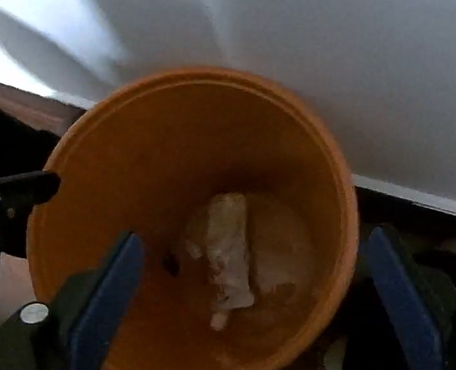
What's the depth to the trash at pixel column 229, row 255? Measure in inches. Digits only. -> 17.3
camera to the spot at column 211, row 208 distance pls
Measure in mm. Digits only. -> 474
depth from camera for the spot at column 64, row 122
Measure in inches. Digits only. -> 21.3
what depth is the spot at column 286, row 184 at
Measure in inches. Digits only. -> 16.2
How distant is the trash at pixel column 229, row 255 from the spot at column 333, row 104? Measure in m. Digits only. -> 0.229
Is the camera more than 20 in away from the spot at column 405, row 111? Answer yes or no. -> no
